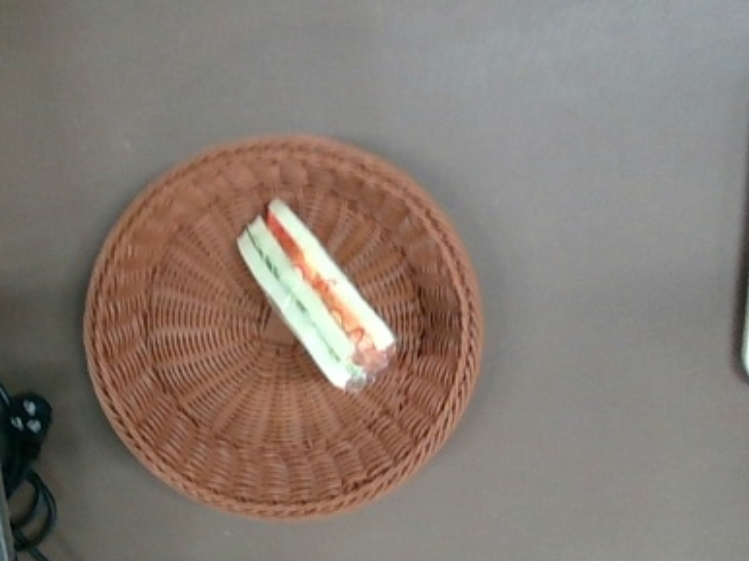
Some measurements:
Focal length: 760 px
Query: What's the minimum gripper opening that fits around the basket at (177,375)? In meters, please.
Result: 0.292m.
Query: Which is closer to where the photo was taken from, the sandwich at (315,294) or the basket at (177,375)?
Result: The sandwich.
